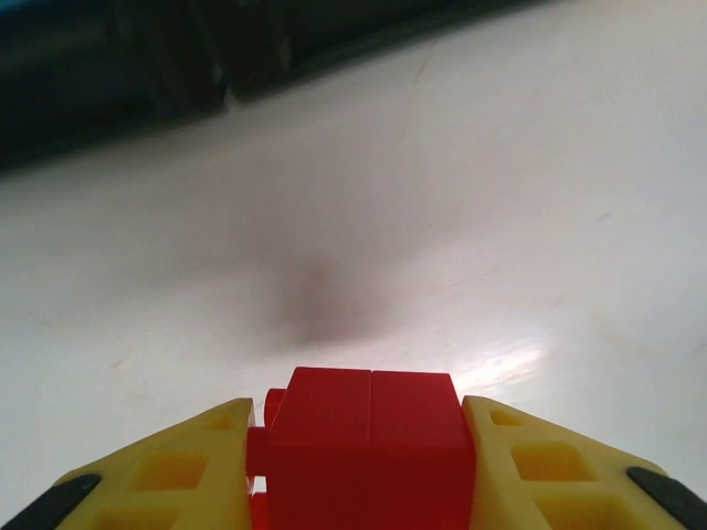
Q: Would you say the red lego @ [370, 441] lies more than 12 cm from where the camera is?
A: No.
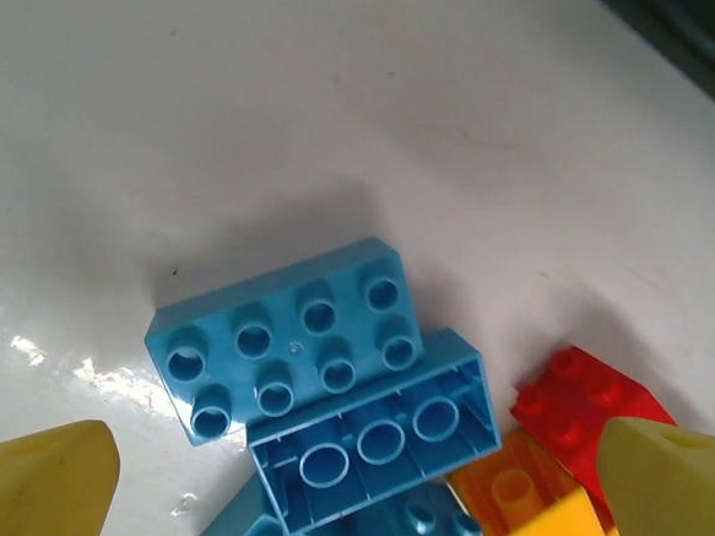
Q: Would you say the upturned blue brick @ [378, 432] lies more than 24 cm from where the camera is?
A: No.
